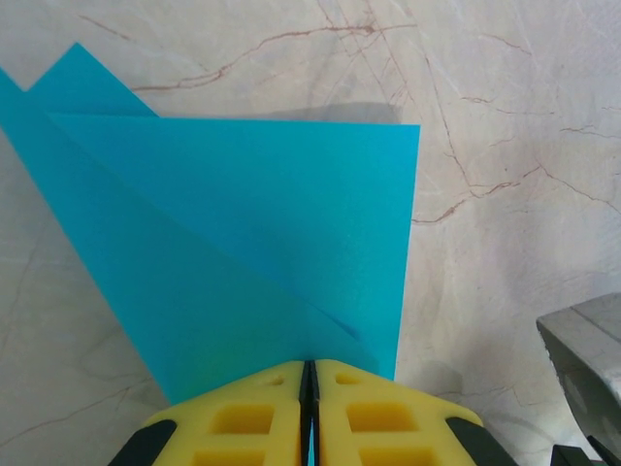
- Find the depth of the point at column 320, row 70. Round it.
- 8 cm
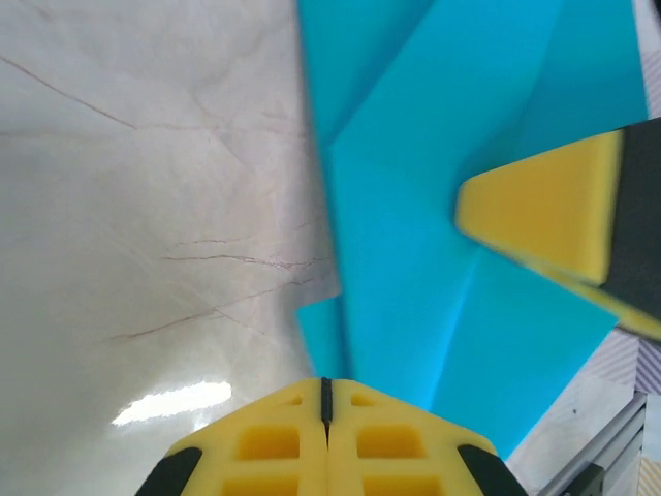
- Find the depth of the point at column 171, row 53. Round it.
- 10 cm
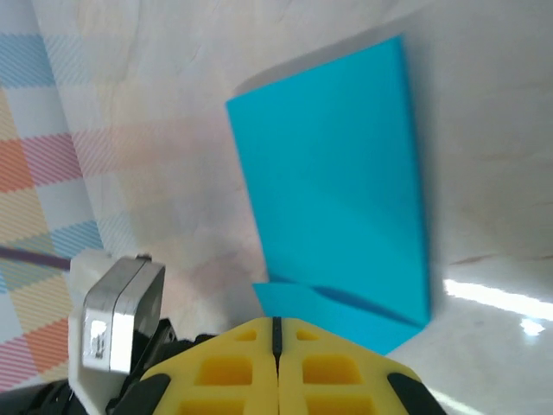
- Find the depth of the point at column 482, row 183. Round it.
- 9 cm
